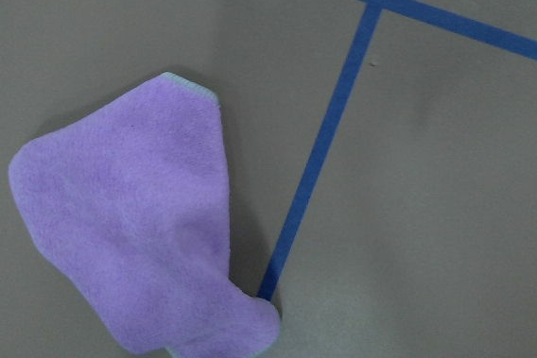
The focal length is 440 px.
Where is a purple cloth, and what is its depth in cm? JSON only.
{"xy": [120, 192], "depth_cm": 26.6}
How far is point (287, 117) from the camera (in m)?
0.275
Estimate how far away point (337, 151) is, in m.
0.274
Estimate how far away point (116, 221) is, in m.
0.273
